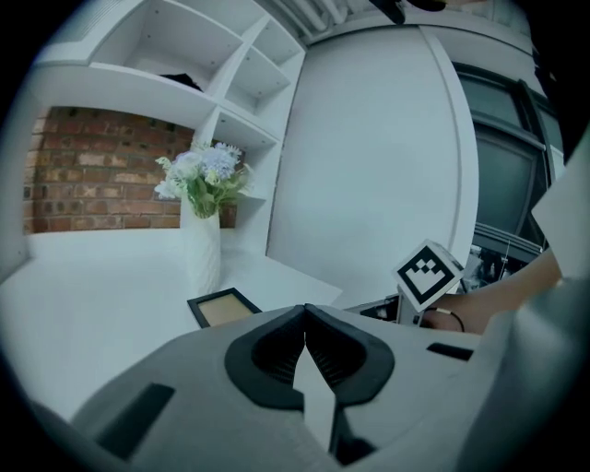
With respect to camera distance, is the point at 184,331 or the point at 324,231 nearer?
the point at 184,331

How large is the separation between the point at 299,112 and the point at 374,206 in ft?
2.801

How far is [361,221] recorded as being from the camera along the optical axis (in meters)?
0.640

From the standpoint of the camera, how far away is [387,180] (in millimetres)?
559

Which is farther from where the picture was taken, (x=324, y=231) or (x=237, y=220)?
(x=324, y=231)

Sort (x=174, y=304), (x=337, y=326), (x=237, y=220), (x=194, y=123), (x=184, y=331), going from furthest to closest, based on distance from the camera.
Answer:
(x=237, y=220), (x=194, y=123), (x=174, y=304), (x=184, y=331), (x=337, y=326)

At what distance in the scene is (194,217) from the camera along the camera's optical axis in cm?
22.6

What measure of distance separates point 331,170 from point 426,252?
27.33 inches

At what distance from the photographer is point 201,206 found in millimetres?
221

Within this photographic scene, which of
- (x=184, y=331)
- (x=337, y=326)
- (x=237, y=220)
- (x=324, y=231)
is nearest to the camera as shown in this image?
(x=337, y=326)

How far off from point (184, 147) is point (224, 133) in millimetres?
204

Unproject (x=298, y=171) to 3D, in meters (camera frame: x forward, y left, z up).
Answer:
(0.837, -0.002, 0.406)

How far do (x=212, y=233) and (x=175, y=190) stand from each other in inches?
4.06

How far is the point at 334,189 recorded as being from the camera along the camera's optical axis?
28.04 inches

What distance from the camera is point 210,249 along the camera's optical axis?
0.801 ft

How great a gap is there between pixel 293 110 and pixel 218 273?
46.63 inches

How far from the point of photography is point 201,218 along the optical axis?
8.96 inches

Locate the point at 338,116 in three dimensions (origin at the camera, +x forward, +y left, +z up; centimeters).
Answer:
(66.0, -24.2, 70.9)

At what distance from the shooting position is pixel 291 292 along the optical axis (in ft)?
1.181

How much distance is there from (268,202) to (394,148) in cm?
64.3

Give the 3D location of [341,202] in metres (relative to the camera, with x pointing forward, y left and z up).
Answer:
(0.693, -0.226, 0.173)

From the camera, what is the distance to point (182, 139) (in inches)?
16.58

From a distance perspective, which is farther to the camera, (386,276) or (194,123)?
(386,276)
